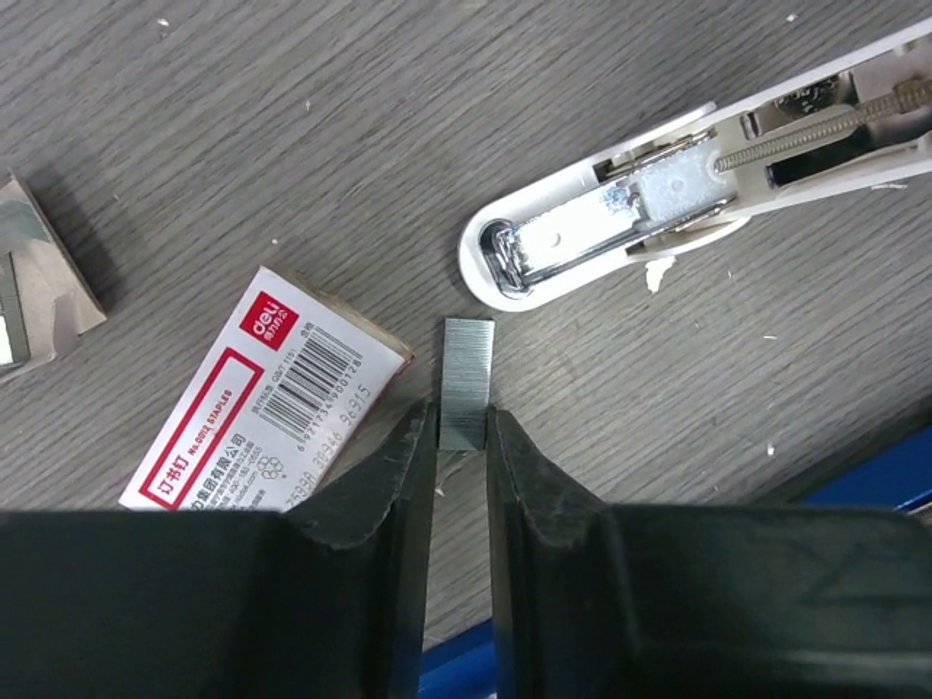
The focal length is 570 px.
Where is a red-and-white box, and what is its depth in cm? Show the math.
Pixel: (296, 370)
Endpoints: (193, 379), (331, 464)
Apparent size = √((331 − 193)² + (464 − 379)²) = 162 px
Real size ≈ 3.7 cm
Distance = focal length × real size ÷ apparent size = 570 × 3.7 ÷ 162 = 13.0 cm
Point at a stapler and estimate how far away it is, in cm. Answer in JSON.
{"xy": [846, 127], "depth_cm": 10.0}
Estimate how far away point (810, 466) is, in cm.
16.4
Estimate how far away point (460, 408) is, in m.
0.148
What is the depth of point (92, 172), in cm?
13.2
